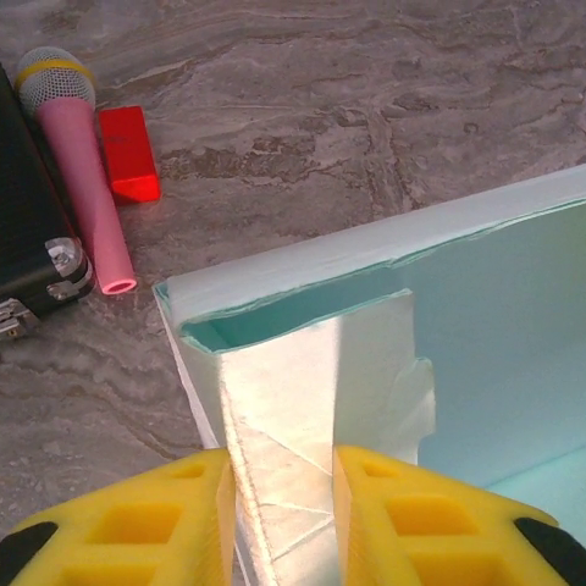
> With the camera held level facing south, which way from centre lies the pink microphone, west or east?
east
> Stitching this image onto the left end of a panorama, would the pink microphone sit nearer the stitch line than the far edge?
no
